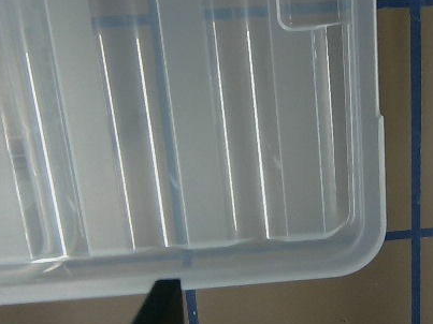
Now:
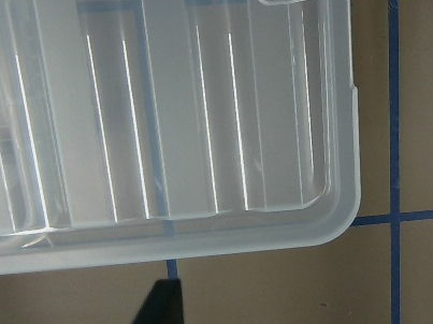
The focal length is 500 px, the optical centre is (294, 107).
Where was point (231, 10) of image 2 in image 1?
[249, 23]
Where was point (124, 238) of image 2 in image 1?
[142, 266]
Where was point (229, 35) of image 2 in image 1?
[247, 49]
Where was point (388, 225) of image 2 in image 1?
[409, 241]
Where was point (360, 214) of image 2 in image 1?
hidden
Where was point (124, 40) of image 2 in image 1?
[140, 55]
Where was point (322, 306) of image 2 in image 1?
[341, 322]
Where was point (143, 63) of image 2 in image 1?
[160, 78]
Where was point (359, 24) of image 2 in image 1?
[380, 37]
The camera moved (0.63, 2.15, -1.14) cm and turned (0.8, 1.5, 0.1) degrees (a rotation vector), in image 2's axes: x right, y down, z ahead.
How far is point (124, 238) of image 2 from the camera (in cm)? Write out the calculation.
In image 1: (142, 266)
Lens distortion: small
Without the rotation = (142, 266) rotated by (-0.8, -1.5, -0.1) degrees = (127, 275)
Disparity in y = 275 - 238 = 37 px
Pixels from centre = 275 - 107 = 168 px
Depth = (focal length · move down - pixels from centre · move ahead) / disparity = (500 · 2.15 - 168 · (-1.14)) / 37 = (1075 - (-191.52)) / 37 = 1266.52 / 37 = 34.2 cm
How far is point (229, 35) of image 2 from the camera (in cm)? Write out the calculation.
In image 1: (247, 49)
Lens distortion: small
Without the rotation = (247, 49) rotated by (-0.8, -1.5, -0.1) degrees = (234, 56)
Disparity in y = 56 - 35 = 21 px
Pixels from centre = 56 - 107 = -51 px
Depth = (focal length · move down - pixels from centre · move ahead) / disparity = (500 · 2.15 - (-51) · (-1.14)) / 21 = (1075 - 58.14) / 21 = 1016.86 / 21 = 48.4 cm
